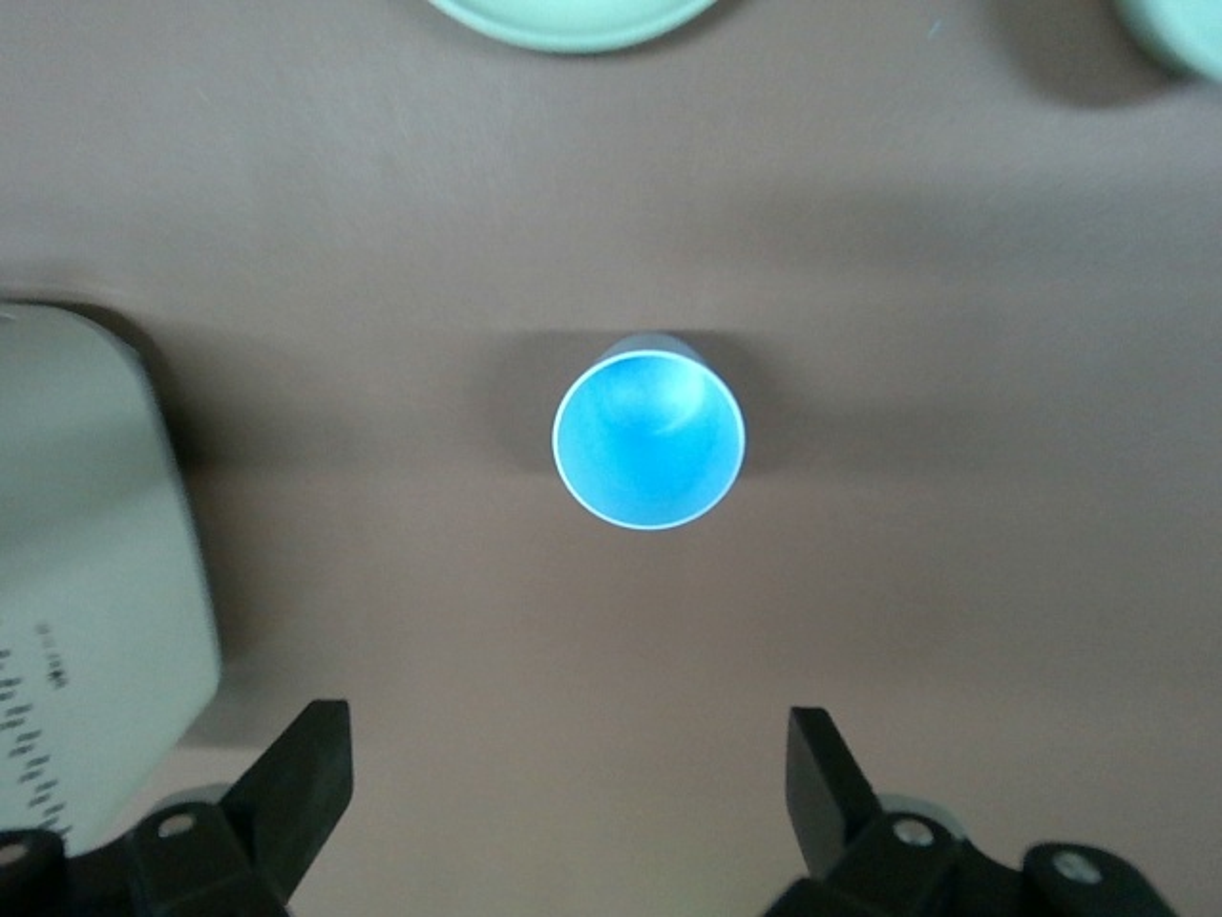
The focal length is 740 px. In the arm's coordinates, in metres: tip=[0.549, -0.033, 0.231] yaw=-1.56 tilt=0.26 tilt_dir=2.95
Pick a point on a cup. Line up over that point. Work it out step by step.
Cup: at (652, 430)
Going straight down, the gripper lands at: (618, 444)
Gap right in the picture ≈ 0.017 m
Gap up in the picture ≈ 0.002 m
Picture right, in the arm's axes = (cos(yaw), sin(yaw)) = (cos(-1.56), sin(-1.56)) = (0.011, -1.000)
Picture up, in the arm's axes = (-sin(yaw), cos(yaw)) = (1.000, 0.011)
Move = gap right × picture right + gap up × picture up = 0.017 × (0.011, -1.000) + 0.002 × (1.000, 0.011) = (0.002, -0.017) m
Target = tip + move = (0.549, -0.033) + (0.002, -0.017) = (0.551, -0.050) m
Distance to move = √(0.002² + (-0.017)²) = 0.017 m
Already lined up (within 0.02 m)? 0.017 < 0.02, so yes
